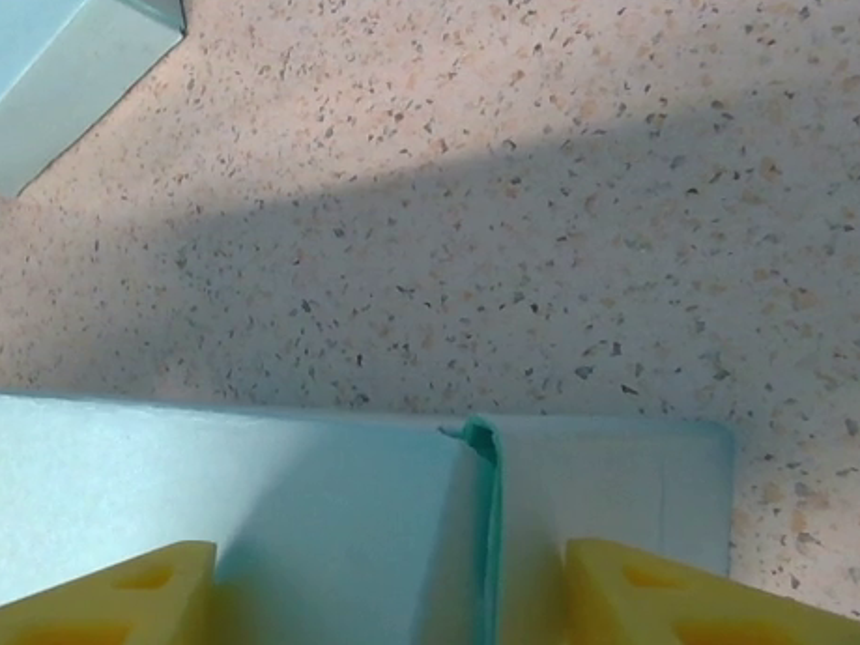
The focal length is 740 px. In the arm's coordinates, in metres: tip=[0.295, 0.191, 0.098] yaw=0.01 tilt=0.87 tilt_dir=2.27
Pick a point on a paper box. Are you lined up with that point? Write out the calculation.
Paper box: at (57, 10)
Going straight down, the gripper lands at: (396, 580)
Offset right in the picture: about -0.202 m
Offset up in the picture: about 0.185 m
Picture right, in the arm's axes = (cos(yaw), sin(yaw)) = (cos(0.01), sin(0.01)) = (1.000, 0.010)
Picture up, in the arm's axes = (-sin(yaw), cos(yaw)) = (-0.010, 1.000)
Move = offset right * picture right + offset up * picture up = -0.202 * (1.000, 0.010) + 0.185 * (-0.010, 1.000) = (-0.204, 0.183) m
Target = tip + move = (0.295, 0.191) + (-0.204, 0.183) = (0.091, 0.374) m
Distance to move = sqrt((-0.204)^2 + 0.183^2) = 0.274 m
Lined up (within 0.02 m)? 0.274 >= 0.02, so no
